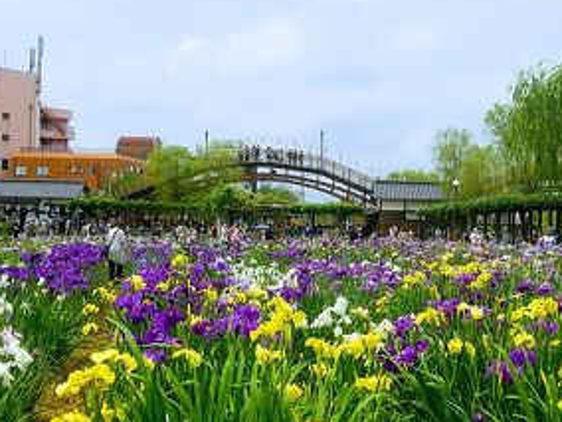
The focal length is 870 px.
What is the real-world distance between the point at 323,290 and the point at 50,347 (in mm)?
2359

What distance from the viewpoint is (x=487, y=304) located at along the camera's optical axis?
5.94 meters

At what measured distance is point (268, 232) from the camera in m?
33.2

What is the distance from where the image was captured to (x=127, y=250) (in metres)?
16.0

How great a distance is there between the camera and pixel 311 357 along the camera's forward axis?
526 cm

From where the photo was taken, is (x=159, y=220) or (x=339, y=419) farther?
(x=159, y=220)

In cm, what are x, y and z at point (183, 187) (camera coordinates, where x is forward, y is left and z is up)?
(7983, 872, 211)

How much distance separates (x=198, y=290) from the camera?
640 centimetres

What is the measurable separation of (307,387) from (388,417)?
57 cm

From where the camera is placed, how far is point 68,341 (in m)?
7.75

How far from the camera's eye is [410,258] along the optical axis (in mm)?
13605

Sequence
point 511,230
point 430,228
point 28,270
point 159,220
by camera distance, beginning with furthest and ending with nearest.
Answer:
point 159,220, point 430,228, point 511,230, point 28,270

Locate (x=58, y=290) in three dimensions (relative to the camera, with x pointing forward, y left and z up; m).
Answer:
(8.65, 2.13, -0.77)

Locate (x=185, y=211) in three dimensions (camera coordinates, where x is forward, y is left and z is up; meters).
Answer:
(71.97, 7.71, -0.03)

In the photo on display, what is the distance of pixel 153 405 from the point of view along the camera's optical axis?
294 centimetres

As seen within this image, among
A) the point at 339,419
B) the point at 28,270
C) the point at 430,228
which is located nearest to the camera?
the point at 339,419

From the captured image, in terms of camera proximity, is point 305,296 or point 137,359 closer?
point 137,359

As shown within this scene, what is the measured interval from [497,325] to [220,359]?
1.52 meters

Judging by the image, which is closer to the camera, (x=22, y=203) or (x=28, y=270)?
(x=28, y=270)

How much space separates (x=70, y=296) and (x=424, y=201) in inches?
2546

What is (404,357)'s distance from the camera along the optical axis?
4.14 m

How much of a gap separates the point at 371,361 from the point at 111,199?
66.3 metres

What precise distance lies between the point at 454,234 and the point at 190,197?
38664 mm
